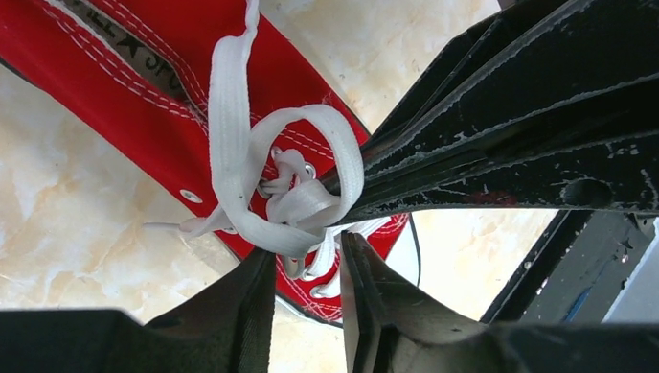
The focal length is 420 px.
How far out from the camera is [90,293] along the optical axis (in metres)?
0.171

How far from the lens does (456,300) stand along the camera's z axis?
1.003 feet

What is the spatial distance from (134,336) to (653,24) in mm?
88

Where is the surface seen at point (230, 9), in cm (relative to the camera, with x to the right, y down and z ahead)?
(-3.1, -5.6, 12.9)

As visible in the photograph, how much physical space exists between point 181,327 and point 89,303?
12.7cm

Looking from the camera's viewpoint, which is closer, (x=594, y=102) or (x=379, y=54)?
(x=594, y=102)

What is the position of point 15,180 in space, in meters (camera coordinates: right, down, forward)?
(-0.118, -0.002, 0.150)

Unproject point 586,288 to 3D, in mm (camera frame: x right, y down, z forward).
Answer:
(243, 96, 398)

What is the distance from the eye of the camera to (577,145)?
0.291 feet

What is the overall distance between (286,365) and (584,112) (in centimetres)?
20.3

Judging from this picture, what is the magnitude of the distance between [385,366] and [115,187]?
0.143 meters

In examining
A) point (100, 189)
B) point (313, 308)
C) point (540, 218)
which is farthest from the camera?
point (540, 218)

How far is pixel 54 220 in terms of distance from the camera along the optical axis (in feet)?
0.521

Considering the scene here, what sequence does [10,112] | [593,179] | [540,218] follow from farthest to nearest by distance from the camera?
1. [540,218]
2. [10,112]
3. [593,179]

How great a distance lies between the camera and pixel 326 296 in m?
0.181

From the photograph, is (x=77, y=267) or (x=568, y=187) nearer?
(x=568, y=187)

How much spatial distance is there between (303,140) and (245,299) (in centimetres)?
8.7

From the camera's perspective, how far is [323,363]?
0.249 metres

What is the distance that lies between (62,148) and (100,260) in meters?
0.049

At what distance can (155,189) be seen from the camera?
17.7cm

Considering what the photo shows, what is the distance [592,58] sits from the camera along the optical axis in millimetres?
78

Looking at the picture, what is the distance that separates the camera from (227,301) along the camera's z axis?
0.087 m

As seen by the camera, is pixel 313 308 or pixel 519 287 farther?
pixel 519 287
